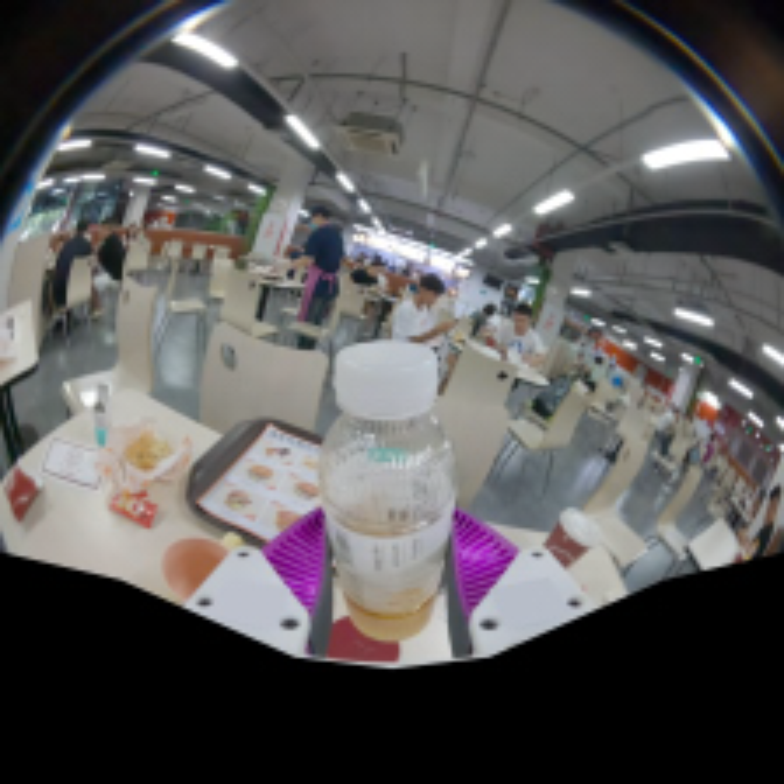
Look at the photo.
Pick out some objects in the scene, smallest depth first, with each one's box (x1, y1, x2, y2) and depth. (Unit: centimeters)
1. paper cup: [546, 508, 602, 567]; 36.7 cm
2. beige chair: [200, 322, 329, 434]; 73.8 cm
3. beige chair: [434, 399, 508, 508]; 80.5 cm
4. beige chair: [220, 266, 276, 340]; 194.2 cm
5. ceiling light: [536, 189, 574, 217]; 267.8 cm

